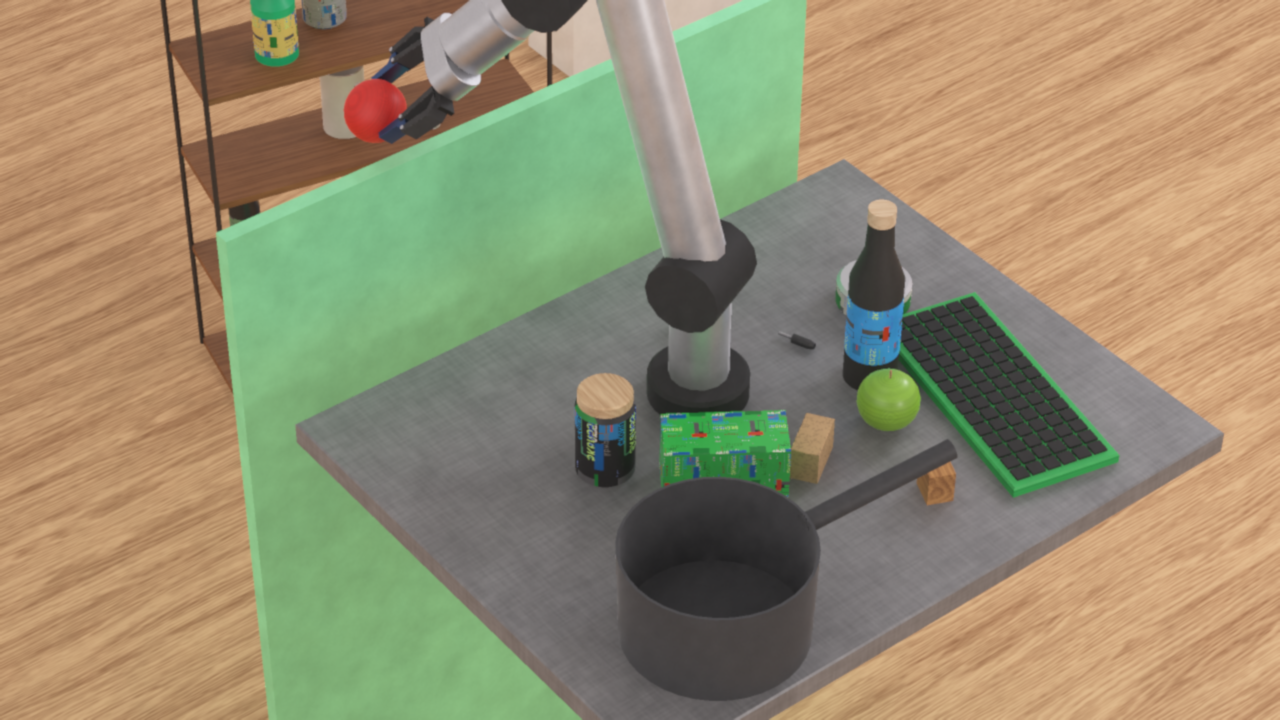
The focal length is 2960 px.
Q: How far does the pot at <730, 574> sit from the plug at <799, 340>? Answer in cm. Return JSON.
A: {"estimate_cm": 37}
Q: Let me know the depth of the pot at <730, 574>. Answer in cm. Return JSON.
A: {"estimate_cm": 301}
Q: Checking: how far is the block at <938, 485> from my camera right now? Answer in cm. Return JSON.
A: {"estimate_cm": 308}
